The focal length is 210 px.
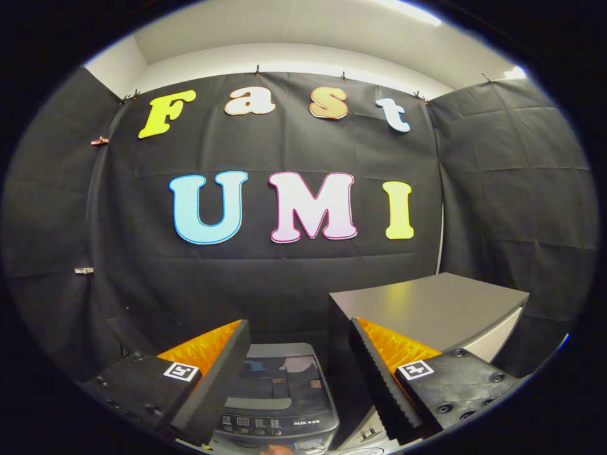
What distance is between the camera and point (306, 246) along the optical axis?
80.7cm

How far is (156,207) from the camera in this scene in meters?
0.694

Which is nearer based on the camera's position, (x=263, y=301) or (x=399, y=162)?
(x=263, y=301)

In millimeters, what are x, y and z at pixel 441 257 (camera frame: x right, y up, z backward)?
(767, -182, -954)

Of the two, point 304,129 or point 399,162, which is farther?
point 399,162

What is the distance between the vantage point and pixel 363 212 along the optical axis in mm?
858

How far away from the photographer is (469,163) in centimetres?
77.8

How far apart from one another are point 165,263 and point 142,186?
39.8 cm

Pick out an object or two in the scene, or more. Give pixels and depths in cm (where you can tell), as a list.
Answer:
- washing machine (277, 404)
- grey worktop (436, 303): 32.6 cm

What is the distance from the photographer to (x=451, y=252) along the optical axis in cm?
89.8

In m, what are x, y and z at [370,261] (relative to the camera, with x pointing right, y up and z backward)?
(0.290, -0.166, -0.855)

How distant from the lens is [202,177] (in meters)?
0.738

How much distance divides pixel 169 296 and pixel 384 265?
953 millimetres

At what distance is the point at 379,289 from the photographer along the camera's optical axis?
0.466 m

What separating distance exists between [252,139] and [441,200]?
1010mm

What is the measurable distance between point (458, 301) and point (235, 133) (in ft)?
3.260

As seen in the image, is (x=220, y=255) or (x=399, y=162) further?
(x=399, y=162)

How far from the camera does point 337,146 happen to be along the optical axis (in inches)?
33.42
